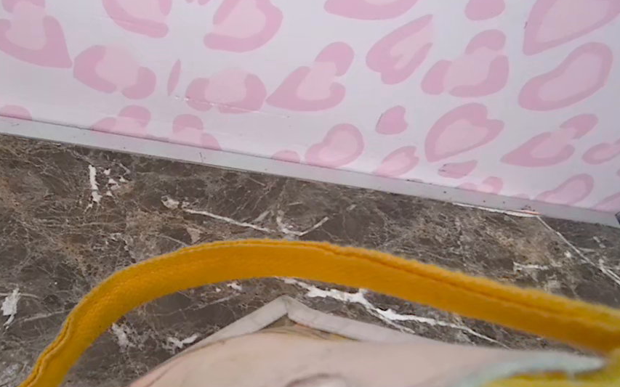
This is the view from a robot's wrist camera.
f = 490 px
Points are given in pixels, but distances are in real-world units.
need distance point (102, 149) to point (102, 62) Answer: 74mm
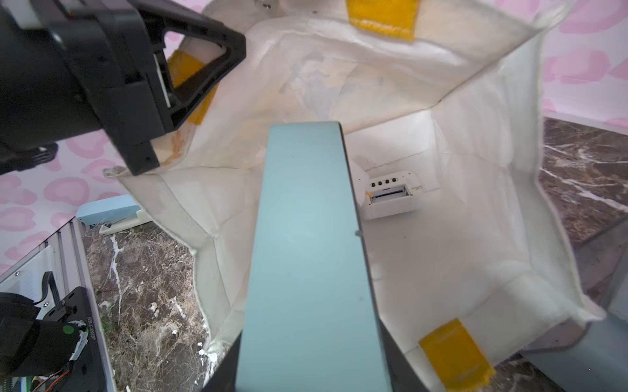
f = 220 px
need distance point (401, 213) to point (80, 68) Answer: 314mm
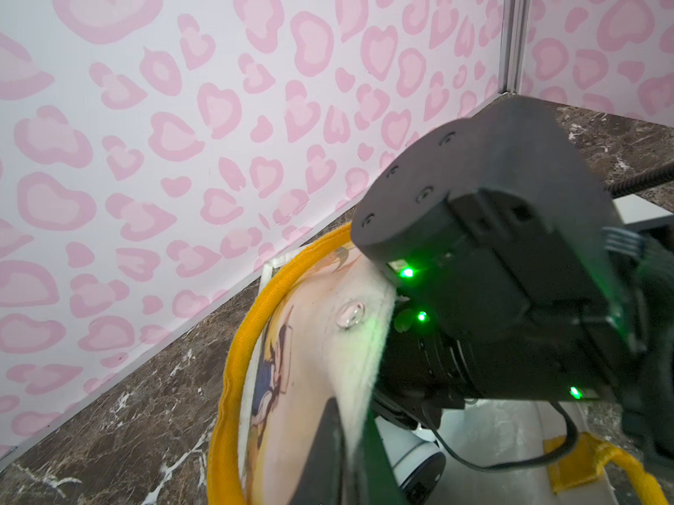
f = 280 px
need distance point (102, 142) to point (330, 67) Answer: 323mm
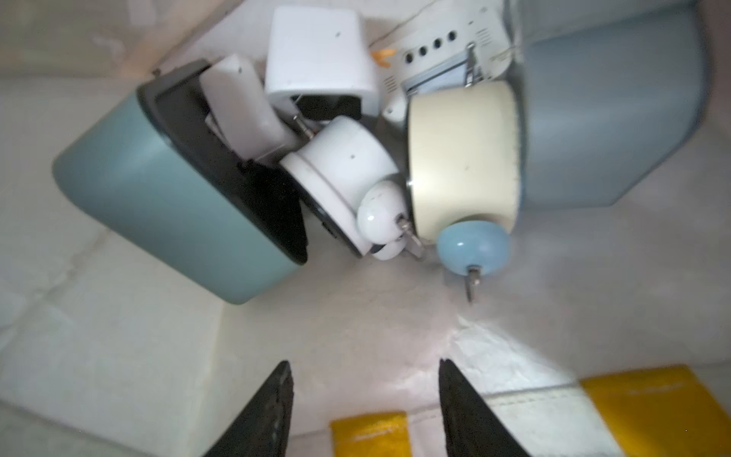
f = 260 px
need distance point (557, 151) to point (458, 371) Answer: 88mm
